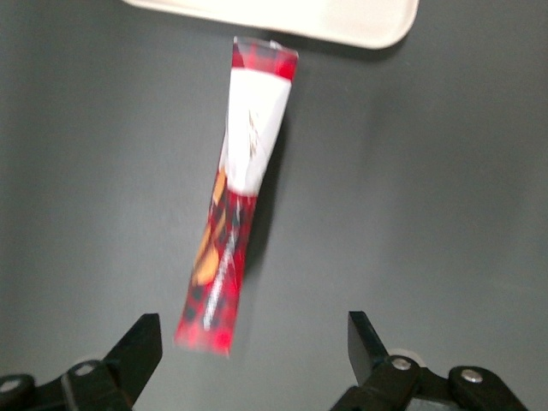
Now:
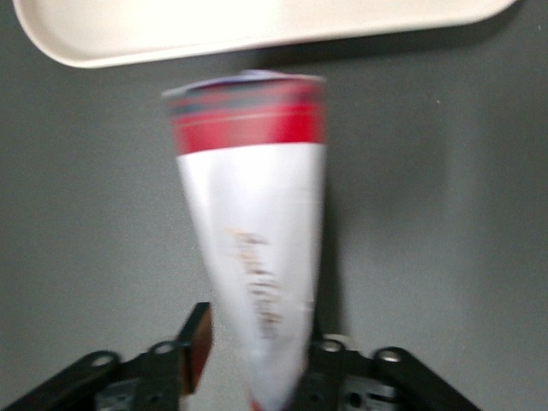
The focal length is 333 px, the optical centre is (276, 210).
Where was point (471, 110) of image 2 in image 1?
[364, 99]
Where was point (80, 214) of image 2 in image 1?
[102, 103]
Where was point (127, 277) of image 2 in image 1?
[126, 154]
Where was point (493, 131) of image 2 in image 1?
[374, 115]
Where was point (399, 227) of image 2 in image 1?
[310, 160]
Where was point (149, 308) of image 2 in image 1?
[136, 179]
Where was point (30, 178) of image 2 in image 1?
[70, 68]
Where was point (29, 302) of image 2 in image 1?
[47, 157]
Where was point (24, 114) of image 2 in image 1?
[77, 22]
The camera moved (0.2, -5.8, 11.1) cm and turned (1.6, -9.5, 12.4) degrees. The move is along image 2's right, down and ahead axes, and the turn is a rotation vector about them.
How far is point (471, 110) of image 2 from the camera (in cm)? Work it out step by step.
In image 1: (364, 99)
Lens distortion: small
With the camera's turn undone = (364, 99) rotated by (-1.6, 9.5, -12.4) degrees = (398, 81)
Shift in x = 398 - 471 = -73 px
Pixels from centre = 398 - 276 = 122 px
Depth = (focal length * move right - pixels from centre * move ahead) / shift = (333 * 0.2 - 122 * 11.1) / (-73) = (66.6 - 1354.2) / (-73) = -1287.6 / (-73) = 17.6 cm
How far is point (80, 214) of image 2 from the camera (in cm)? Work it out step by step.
In image 1: (102, 103)
Lens distortion: small
With the camera's turn undone = (102, 103) rotated by (-1.6, 9.5, -12.4) degrees = (152, 151)
Shift in x = 152 - 80 = 72 px
Pixels from centre = 152 - 276 = -124 px
Depth = (focal length * move right - pixels from centre * move ahead) / shift = (333 * 0.2 - (-124) * 11.1) / 72 = (66.6 - (-1376.4)) / 72 = 1443 / 72 = 20.0 cm
